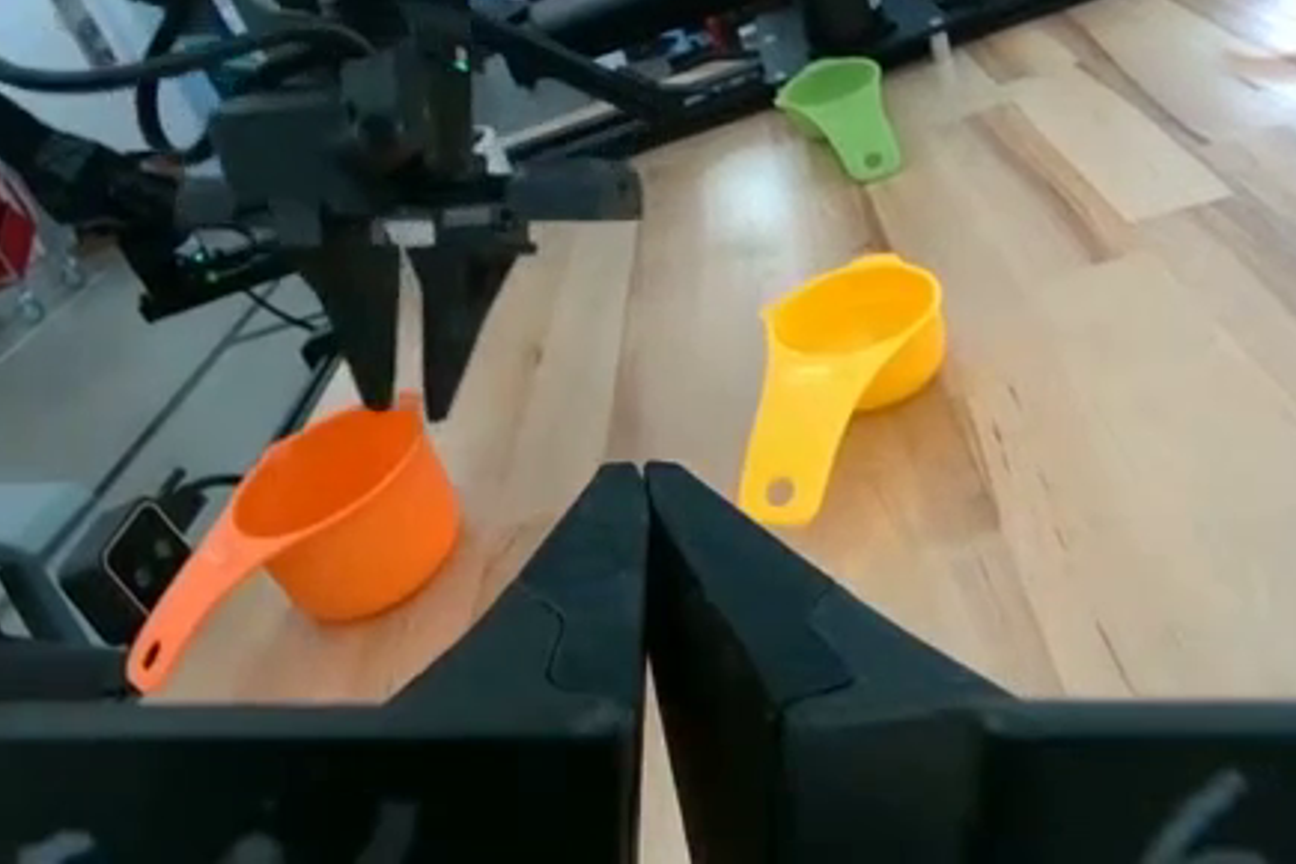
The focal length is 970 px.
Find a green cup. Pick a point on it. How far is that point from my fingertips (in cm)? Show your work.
Where the fingertips would meet: pixel (649, 500), depth ~ 10.9 cm
Green cup: pixel (835, 90), depth ~ 62.1 cm
Forward = object depth - fingertip depth = 62.1 - 10.9 = 51.2 cm
Right of the fingertips ~ 17.0 cm
Down from the fingertips ~ -17.6 cm
Straight-line distance = sqrt(forward**2 + right**2 + down**2) = sqrt(51.2**2 + 17.0**2 + (-17.6)**2) = 56.7 cm
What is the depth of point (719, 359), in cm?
44.3
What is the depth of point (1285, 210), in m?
0.371
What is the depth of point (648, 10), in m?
1.010
